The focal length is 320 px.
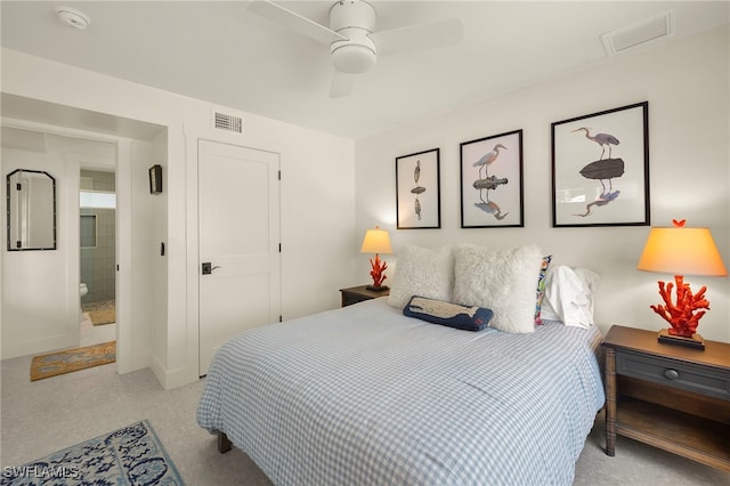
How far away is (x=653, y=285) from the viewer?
205 centimetres

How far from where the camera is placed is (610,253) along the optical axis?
2207 mm

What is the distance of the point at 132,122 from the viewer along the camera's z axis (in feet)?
8.36

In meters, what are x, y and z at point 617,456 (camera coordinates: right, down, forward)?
(1.39, 1.18, 1.78)

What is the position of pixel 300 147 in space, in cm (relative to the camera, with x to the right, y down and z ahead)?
(-70, -104, 353)

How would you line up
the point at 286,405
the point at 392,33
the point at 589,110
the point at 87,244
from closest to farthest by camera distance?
the point at 286,405 → the point at 392,33 → the point at 589,110 → the point at 87,244

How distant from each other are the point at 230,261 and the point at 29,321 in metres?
2.39

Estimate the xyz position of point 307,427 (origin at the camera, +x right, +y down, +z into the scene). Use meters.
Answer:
(-0.21, 0.67, 1.18)

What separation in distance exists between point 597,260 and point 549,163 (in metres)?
0.79

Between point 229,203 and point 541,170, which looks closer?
point 541,170

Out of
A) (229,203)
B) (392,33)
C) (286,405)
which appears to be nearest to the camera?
(286,405)

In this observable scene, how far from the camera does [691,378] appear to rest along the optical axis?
1.55 m

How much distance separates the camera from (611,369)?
5.78 feet

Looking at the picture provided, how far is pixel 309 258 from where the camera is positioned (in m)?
3.63

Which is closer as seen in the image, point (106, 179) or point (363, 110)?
point (363, 110)

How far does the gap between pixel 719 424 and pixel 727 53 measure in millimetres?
2080

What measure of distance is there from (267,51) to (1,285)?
12.0 ft

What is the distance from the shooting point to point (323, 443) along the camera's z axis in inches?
43.5

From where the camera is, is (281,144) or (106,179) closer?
(281,144)

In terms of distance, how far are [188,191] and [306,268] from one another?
1.40 m

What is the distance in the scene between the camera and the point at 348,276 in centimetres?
403

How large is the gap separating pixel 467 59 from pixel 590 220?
1411 mm

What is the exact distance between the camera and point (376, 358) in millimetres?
1526
